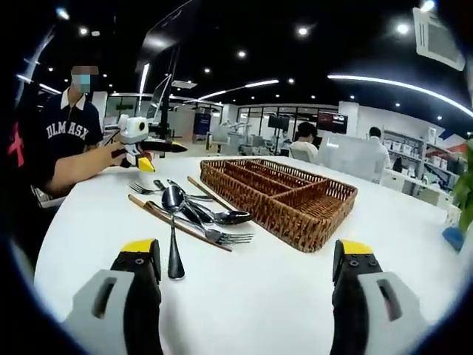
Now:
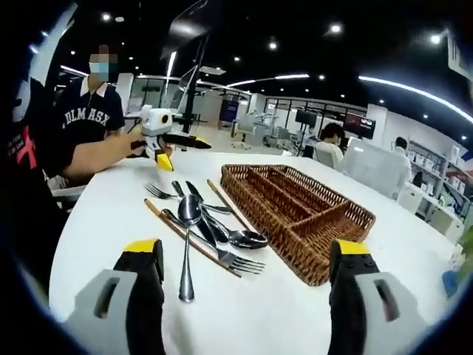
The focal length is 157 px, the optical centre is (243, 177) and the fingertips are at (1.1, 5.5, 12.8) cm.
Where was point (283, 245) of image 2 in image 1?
[269, 218]
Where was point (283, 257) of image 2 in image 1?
[271, 229]
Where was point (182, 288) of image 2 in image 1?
[171, 267]
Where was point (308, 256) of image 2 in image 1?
[295, 218]
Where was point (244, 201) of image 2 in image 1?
[224, 187]
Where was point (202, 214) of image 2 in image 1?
[185, 202]
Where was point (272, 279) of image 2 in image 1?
[262, 250]
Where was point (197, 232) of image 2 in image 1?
[182, 216]
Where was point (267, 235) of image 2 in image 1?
[252, 213]
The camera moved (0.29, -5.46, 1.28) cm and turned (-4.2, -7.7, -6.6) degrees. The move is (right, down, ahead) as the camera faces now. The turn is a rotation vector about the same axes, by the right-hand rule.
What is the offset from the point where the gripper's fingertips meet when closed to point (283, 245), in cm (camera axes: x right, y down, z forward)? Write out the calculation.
In image 1: (269, 218)
Lens distortion: too large to triangulate
Depth: about 21.9 cm
Right of the camera: about 6.0 cm
Down from the camera: about 10.5 cm
From the fingertips = (right, down, depth) - fingertips = (6.0, 10.5, 21.9) - (1.1, 5.5, 12.8) = (4.9, 5.0, 9.1) cm
Between the fingers? no
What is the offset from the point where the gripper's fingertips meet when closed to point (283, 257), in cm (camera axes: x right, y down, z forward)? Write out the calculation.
In image 1: (271, 229)
Lens distortion: too large to triangulate
Depth: about 21.7 cm
Right of the camera: about 6.2 cm
Down from the camera: about 12.5 cm
From the fingertips = (right, down, depth) - fingertips = (6.2, 12.5, 21.7) - (1.1, 5.5, 12.8) = (5.1, 7.0, 8.9) cm
Between the fingers? no
